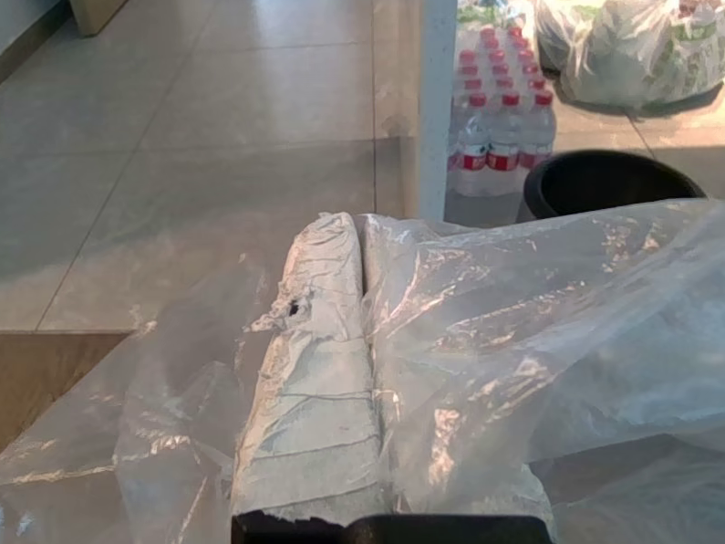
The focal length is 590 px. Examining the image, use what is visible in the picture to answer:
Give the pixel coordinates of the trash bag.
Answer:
(541, 331)

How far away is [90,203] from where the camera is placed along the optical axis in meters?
1.29

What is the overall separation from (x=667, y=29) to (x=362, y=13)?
1052mm

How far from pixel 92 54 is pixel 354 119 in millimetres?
1056

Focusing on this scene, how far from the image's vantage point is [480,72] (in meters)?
1.24

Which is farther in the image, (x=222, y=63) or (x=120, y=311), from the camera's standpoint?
(x=222, y=63)

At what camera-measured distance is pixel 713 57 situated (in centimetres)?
141.1

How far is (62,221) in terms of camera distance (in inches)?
48.92

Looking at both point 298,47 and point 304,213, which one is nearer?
point 304,213

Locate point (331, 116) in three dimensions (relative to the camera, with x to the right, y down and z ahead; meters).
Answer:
(-0.085, -0.405, 1.539)

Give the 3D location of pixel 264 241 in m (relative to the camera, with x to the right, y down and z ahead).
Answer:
(-0.198, -0.061, 1.168)

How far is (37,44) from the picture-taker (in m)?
2.01

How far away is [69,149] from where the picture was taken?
1.48 m

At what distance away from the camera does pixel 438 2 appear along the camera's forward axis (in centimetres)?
66.3

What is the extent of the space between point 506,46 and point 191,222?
784 mm

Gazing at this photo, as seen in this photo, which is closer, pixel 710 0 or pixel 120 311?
pixel 120 311

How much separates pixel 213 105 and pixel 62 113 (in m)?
0.45

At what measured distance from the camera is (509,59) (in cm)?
127.7
